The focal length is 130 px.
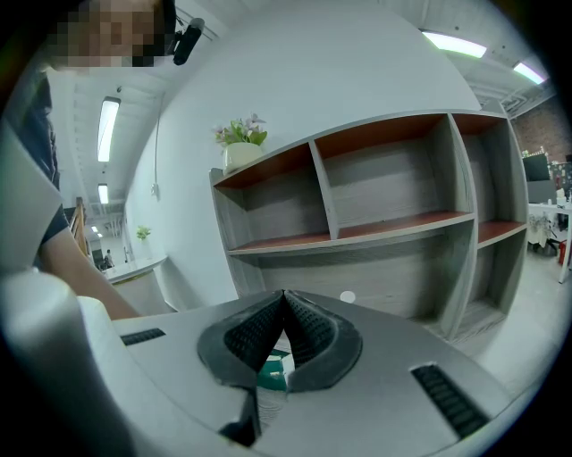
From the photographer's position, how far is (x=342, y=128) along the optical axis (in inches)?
8.45

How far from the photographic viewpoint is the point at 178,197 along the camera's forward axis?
0.726 m

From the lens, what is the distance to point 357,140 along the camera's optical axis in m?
0.262

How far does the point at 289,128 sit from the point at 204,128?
0.514m

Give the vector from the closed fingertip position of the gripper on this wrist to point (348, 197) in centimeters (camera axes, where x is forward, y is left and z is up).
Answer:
(24.2, -17.7, 13.0)

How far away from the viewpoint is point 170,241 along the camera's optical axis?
86.7 centimetres

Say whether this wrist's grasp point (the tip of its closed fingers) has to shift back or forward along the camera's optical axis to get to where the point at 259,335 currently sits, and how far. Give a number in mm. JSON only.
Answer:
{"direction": "back", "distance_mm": 33}

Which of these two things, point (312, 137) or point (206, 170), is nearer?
point (312, 137)

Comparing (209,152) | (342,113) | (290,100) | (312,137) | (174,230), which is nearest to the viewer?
(312,137)

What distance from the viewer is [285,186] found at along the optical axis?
1.374 feet

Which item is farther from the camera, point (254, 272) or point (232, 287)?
point (232, 287)

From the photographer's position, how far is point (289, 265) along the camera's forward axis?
45.6 cm

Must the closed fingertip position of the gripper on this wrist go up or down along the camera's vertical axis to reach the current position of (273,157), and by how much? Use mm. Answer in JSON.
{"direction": "up", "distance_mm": 209}

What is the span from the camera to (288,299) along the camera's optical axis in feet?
0.317

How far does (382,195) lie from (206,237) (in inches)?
29.64

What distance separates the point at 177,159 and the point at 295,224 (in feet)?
2.997

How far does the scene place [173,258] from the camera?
2.883 feet

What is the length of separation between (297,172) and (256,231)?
251mm

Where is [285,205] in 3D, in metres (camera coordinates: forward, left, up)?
(0.427, 0.003, 0.064)

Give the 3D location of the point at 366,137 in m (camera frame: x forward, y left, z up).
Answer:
(0.246, -0.182, 0.201)

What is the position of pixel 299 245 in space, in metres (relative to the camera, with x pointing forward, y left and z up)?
(0.286, -0.029, -0.041)

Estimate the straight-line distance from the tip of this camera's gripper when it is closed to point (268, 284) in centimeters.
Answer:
44.2

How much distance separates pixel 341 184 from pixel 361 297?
35.5 cm

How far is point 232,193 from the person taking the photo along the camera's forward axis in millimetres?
444

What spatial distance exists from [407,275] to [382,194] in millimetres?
248

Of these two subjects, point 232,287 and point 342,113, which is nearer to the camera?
point 342,113

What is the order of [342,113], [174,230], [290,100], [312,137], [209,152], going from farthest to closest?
1. [174,230]
2. [209,152]
3. [290,100]
4. [342,113]
5. [312,137]
